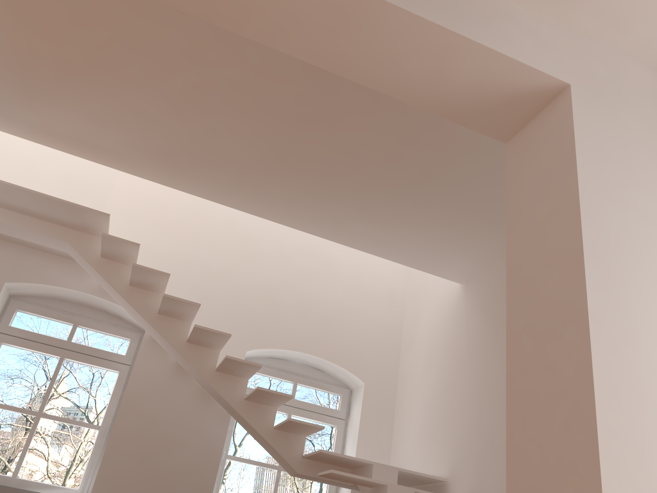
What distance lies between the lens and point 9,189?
14.7 ft

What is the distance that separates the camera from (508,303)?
2.64 metres

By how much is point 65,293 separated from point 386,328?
3.33m

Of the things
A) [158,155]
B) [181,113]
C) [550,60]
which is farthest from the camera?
[158,155]

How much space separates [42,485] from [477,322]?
4.02 meters

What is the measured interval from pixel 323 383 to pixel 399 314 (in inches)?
46.0

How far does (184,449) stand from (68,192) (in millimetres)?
2772

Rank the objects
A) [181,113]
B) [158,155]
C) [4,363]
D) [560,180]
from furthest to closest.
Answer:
[4,363]
[158,155]
[181,113]
[560,180]

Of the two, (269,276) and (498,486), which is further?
(269,276)

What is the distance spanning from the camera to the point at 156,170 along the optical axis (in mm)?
4600

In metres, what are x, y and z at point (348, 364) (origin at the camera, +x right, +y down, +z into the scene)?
(0.21, 1.25, 6.03)

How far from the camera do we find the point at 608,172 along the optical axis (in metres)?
2.53

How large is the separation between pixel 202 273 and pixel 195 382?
1120mm

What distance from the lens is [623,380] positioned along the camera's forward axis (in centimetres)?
205

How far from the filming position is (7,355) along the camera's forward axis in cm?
680

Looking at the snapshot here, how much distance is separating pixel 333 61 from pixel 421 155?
1.30 meters

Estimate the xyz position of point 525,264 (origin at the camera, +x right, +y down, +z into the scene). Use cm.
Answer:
(90, 8, 261)

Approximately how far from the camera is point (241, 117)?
3888mm

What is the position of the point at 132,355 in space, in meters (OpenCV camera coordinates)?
(-1.93, 1.07, 5.60)

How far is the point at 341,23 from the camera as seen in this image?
8.60ft

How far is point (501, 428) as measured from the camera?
4.22 meters

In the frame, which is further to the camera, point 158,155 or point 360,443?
point 360,443
